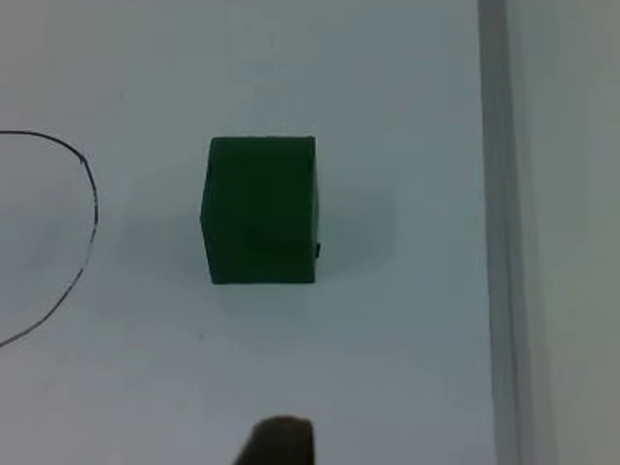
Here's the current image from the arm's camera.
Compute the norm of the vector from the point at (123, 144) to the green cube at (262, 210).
~13.6 cm

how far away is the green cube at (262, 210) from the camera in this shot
~44.0 cm

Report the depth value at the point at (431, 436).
~41.7 cm

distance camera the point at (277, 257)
~45.7 cm

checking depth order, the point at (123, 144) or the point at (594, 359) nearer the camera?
The point at (594, 359)

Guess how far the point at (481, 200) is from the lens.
~50.0 cm

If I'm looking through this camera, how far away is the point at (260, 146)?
~46.3 cm

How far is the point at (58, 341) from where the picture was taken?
~46.3 cm

